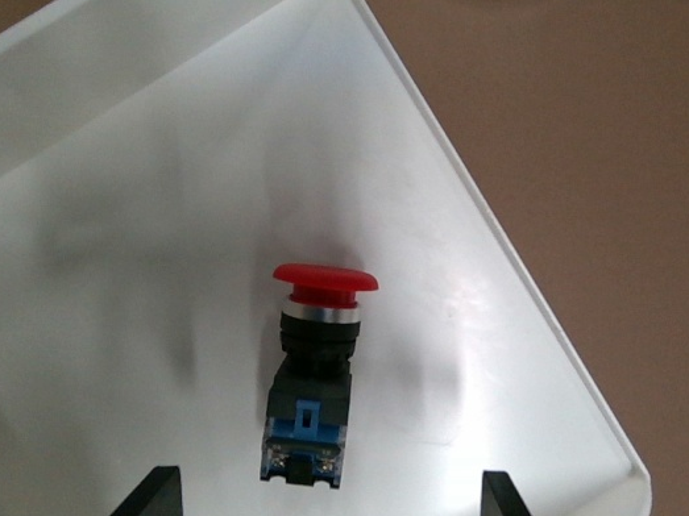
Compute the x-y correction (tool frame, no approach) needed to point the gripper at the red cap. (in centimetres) left 0.4, then up 6.0
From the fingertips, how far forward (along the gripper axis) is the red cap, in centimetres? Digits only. 2.9
